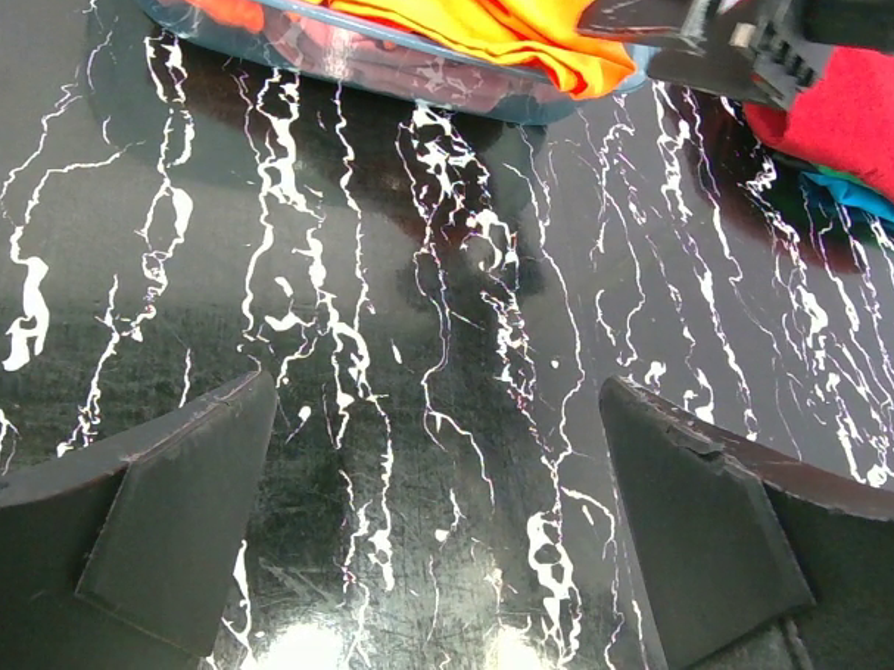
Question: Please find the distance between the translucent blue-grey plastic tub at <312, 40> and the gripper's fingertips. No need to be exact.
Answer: 0.24 meters.

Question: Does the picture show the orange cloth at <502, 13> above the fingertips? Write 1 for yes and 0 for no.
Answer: 1.

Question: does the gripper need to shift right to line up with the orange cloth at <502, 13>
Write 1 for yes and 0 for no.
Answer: 1

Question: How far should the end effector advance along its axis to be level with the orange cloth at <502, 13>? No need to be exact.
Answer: 0.27 meters.

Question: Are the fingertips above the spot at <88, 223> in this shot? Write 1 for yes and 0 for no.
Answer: 0.

